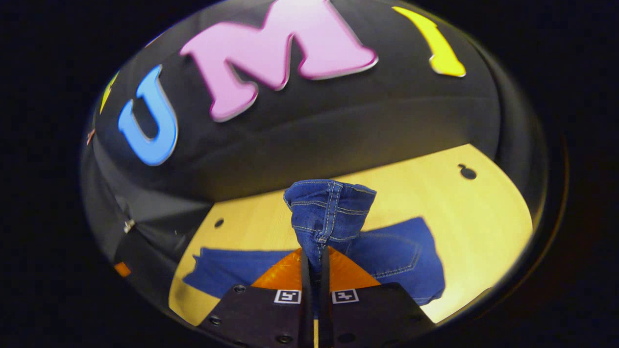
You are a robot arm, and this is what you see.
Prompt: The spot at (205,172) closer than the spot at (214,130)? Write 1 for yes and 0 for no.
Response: 0

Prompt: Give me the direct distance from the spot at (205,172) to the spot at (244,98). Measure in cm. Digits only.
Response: 33.5

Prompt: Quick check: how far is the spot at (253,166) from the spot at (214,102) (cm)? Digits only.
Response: 25.3

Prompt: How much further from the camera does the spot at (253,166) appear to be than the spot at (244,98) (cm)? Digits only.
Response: 15.7

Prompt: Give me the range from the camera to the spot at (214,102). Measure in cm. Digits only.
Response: 31.1

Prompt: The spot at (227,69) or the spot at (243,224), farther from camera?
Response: spot at (243,224)

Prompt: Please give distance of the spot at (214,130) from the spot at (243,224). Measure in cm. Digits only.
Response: 36.2

